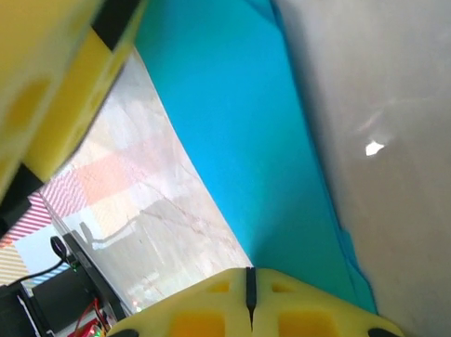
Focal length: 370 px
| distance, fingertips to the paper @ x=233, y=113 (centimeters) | 4.6 |
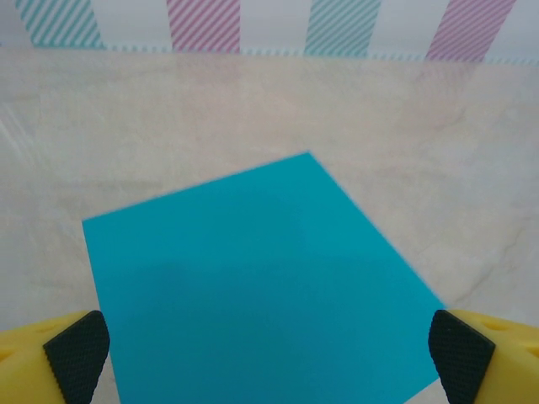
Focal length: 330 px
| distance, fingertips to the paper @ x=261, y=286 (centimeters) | 11.6 |
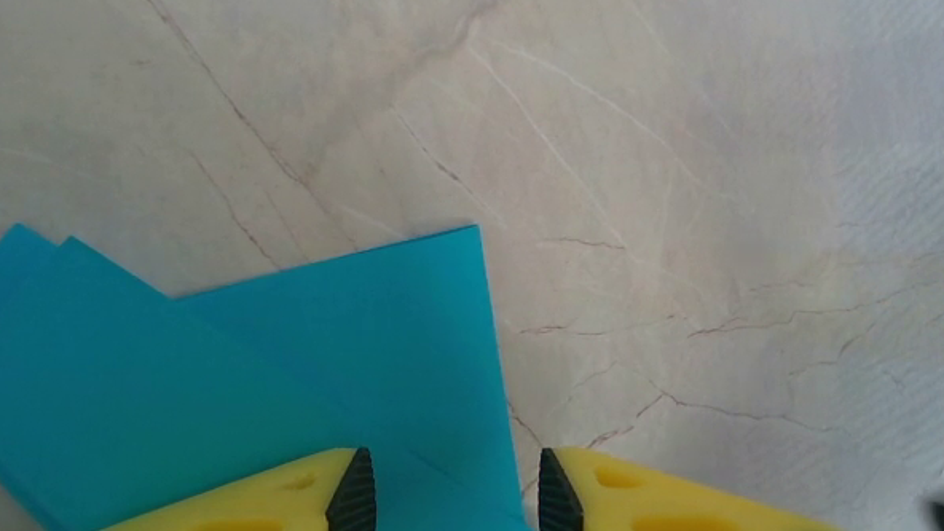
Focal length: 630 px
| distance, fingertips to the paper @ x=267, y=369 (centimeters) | 3.2 |
